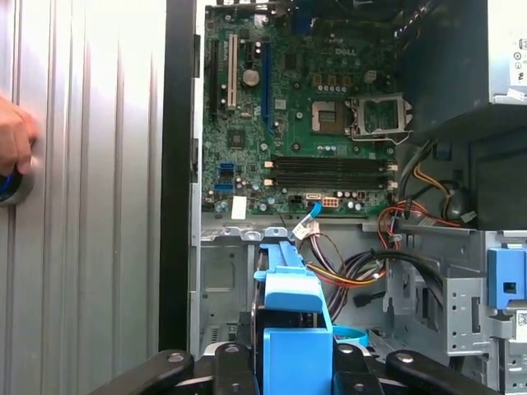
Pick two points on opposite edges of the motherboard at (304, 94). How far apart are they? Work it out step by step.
Actual size ≈ 23.3 cm
Opposite edges: (301, 212), (306, 21)
Apparent size = √((306 - 301)² + (212 - 21)²) = 191 px
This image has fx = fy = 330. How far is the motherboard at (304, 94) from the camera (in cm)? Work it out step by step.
Depth = focal length × actual size / apparent size = 330 × 23.3 / 191 = 40.3 cm
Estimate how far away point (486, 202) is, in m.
0.394
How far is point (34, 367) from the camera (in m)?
0.377
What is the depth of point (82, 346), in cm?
38.3
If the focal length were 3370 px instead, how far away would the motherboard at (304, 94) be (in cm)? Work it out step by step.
Depth = focal length × actual size / apparent size = 3370 × 23.3 / 191 = 411.1 cm
